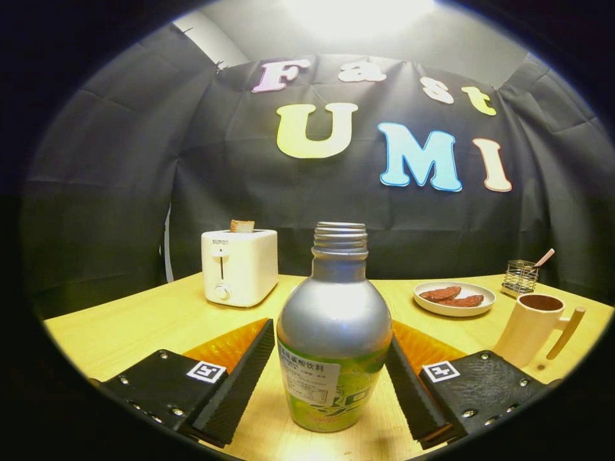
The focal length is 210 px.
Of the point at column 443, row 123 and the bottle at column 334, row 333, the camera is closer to the bottle at column 334, row 333.
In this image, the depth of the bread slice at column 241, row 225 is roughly 48cm.
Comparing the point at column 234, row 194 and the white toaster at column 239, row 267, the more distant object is the point at column 234, row 194.
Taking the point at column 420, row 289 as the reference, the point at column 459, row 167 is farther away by 21cm.
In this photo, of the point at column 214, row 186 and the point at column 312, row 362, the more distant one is the point at column 214, row 186.
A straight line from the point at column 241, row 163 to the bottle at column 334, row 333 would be 79cm long.
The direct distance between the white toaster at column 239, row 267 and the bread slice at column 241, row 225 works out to 15cm.
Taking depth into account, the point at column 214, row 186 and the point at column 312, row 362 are 82cm apart.
